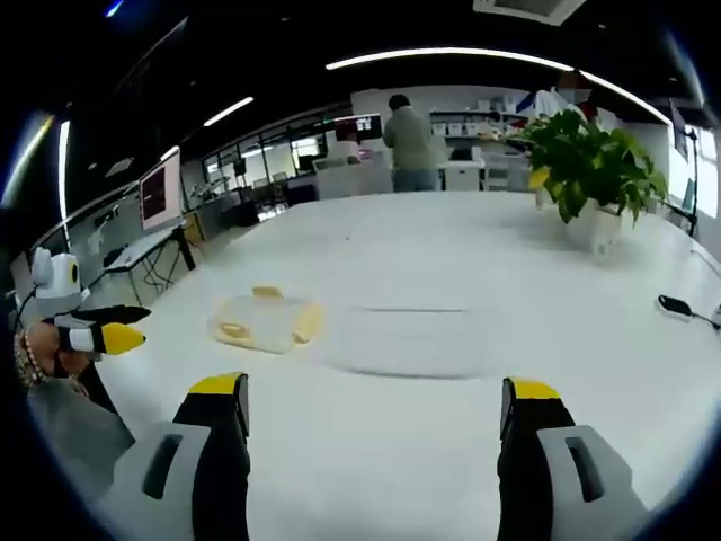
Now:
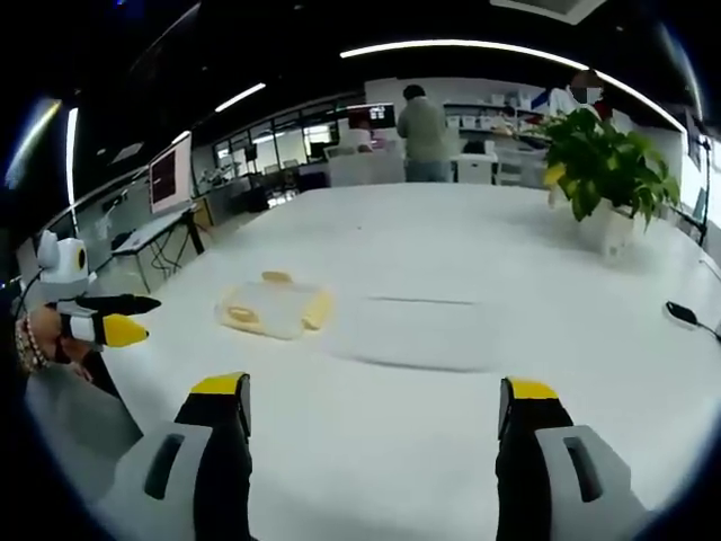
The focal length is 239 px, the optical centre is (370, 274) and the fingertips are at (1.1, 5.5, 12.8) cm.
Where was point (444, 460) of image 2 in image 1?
[441, 465]
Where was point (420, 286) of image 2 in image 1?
[410, 296]
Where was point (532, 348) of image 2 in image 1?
[525, 351]
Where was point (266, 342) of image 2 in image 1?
[258, 355]
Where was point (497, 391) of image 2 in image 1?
[498, 392]
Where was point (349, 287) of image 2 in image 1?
[339, 300]
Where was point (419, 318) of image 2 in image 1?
[410, 327]
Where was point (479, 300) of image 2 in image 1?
[470, 307]
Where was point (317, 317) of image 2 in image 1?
[307, 331]
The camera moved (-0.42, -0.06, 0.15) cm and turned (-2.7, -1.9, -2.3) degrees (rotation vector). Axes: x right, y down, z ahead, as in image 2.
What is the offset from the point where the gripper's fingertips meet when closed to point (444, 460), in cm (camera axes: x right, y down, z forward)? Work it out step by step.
In image 1: (441, 465)
Lens distortion: too large to triangulate
Estimated depth ≈ 13.8 cm
Right of the camera ≈ 5.8 cm
Down from the camera ≈ 14.6 cm
From the fingertips = (right, down, depth) - fingertips = (5.8, 14.6, 13.8) - (1.1, 5.5, 12.8) = (4.7, 9.1, 1.0) cm
Between the fingers? no
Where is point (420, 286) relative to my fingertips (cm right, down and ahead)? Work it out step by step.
In image 1: (410, 296)
Lens distortion: small
Corrected for the turn = (410, 296) rotated by (2.7, 1.9, 2.3) degrees = (417, 287)
Disparity in x = 417 - 420 = -3 px, too small to triangulate
Estimated depth ≈ 34.1 cm
Right of the camera ≈ 7.3 cm
Down from the camera ≈ 1.8 cm
From the fingertips = (right, down, depth) - fingertips = (7.3, 1.8, 34.1) - (1.1, 5.5, 12.8) = (6.2, -3.7, 21.3) cm
Between the fingers? no
